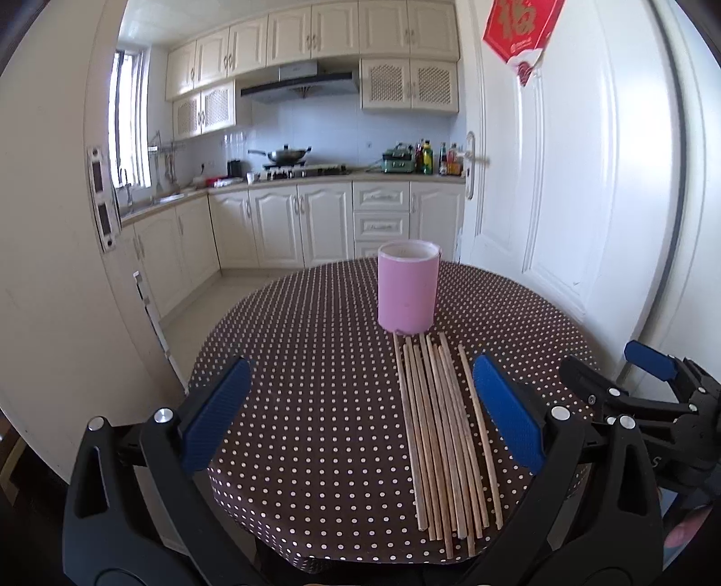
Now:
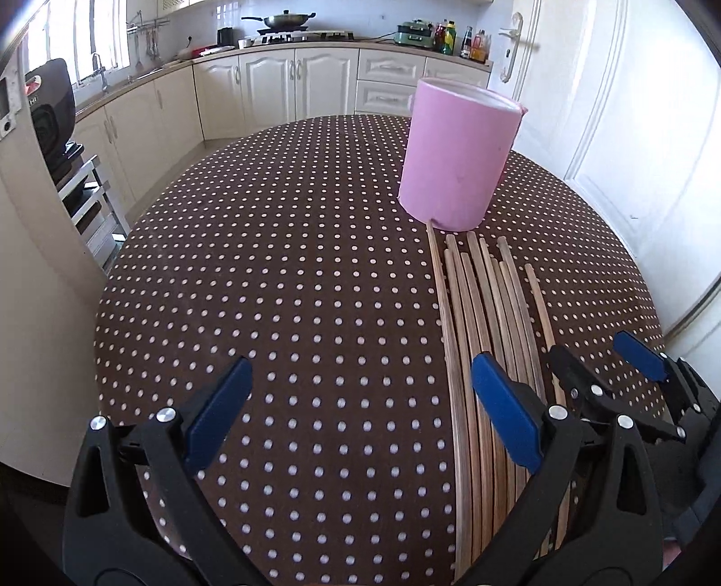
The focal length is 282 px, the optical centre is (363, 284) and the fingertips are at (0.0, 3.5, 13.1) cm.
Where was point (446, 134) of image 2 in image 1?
[395, 282]
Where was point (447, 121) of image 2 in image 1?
[393, 275]
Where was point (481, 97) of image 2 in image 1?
[416, 250]
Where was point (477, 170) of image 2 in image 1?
[416, 298]
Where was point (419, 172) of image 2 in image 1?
[385, 305]
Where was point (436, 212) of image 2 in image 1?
[399, 324]
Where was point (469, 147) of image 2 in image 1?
[408, 287]
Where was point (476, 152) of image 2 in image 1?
[413, 289]
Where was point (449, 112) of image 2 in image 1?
[394, 270]
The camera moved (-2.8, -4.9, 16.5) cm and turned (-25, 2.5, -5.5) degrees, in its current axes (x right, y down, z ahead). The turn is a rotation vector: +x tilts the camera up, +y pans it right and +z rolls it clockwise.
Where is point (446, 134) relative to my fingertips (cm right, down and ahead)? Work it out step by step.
Match in image 1: (395, 282)
Lens distortion: too large to triangulate
Estimated depth ~ 18.0 cm
Right of the camera ~ 6.1 cm
Down from the camera ~ -11.0 cm
From the fingertips = (right, down, depth) - fingertips = (6.1, -11.0, 18.0) - (0.0, 3.5, 13.1) = (6.1, -14.5, 4.9) cm
Between the fingers? no
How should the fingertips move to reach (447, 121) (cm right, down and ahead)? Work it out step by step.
Match in image 1: (393, 275)
Lens distortion: too large to triangulate
Estimated depth ~ 17.3 cm
Right of the camera ~ 6.1 cm
Down from the camera ~ -11.7 cm
From the fingertips = (right, down, depth) - fingertips = (6.1, -11.7, 17.3) - (0.0, 3.5, 13.1) = (6.1, -15.2, 4.2) cm
Between the fingers? no
